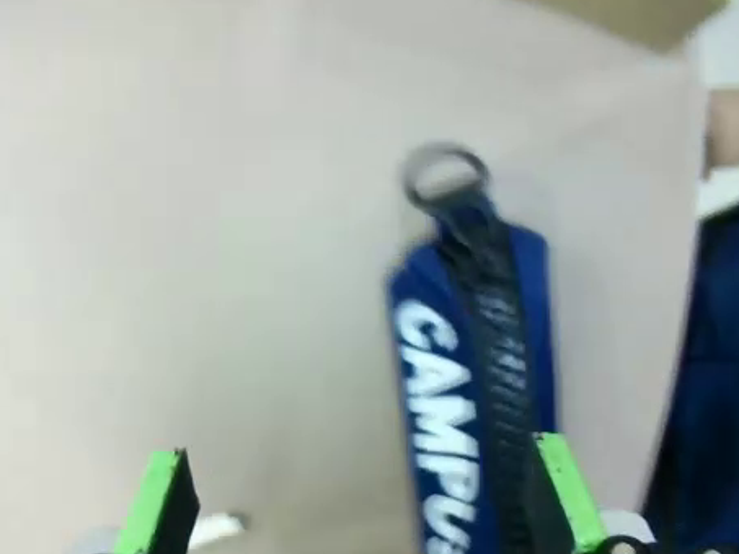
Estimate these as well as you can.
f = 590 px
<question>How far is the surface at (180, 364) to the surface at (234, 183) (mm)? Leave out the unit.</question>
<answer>107</answer>
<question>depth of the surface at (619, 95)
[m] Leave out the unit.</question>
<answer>0.34</answer>
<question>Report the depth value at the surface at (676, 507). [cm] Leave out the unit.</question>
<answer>36</answer>
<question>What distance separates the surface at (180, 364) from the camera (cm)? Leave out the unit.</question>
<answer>32</answer>
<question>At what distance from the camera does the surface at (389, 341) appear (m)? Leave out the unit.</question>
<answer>0.33</answer>
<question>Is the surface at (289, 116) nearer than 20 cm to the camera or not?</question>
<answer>no</answer>
